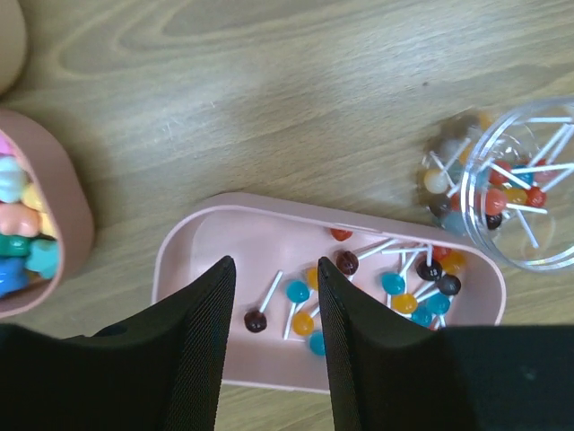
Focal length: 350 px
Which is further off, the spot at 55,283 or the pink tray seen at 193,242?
I'd go with the pink tray seen at 193,242.

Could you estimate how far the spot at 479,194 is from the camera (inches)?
That's 6.5 in.

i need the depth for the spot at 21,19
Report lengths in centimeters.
It's roughly 16.9 cm from the lens.

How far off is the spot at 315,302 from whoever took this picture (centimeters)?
It's about 23.1 cm away.

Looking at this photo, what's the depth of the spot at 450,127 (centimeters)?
Roughly 20.6 cm from the viewpoint.

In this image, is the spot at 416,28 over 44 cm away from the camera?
no

